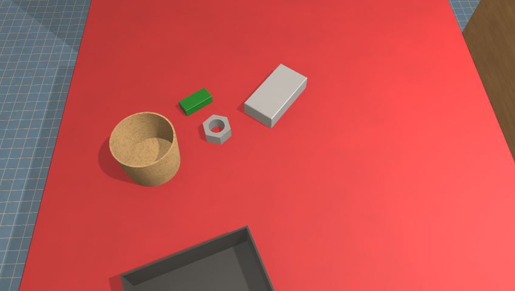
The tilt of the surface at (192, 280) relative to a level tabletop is 0 degrees.
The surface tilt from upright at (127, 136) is 3 degrees.
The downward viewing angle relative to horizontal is 59 degrees.
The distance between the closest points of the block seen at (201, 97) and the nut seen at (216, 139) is 2.8 cm.
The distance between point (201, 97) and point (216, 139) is 6.9 cm.
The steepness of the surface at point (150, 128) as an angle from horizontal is 86 degrees.
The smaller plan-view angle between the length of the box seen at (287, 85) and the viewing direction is 36 degrees.
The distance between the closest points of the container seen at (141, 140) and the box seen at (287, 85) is 10.0 cm.
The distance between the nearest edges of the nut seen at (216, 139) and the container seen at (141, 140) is 3.7 cm.
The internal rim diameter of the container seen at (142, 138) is 7.0 cm.
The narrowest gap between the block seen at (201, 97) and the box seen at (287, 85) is 4.7 cm.
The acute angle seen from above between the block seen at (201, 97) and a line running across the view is 37 degrees.
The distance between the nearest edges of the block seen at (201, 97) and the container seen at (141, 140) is 4.3 cm.
